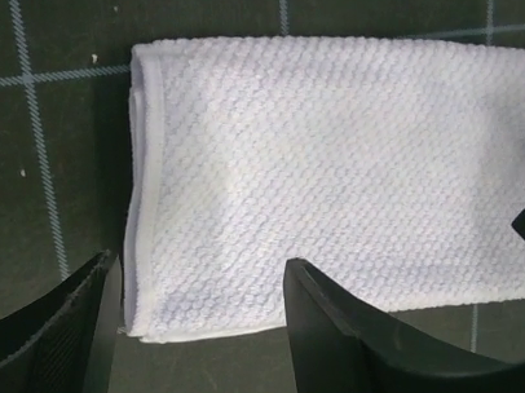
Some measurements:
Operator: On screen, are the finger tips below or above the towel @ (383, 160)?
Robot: Below.
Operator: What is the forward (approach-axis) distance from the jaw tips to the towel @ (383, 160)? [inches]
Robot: About 3.1 inches.
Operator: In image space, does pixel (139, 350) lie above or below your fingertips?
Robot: Below.
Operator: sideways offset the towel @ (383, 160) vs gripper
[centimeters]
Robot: 8.0 centimeters right.
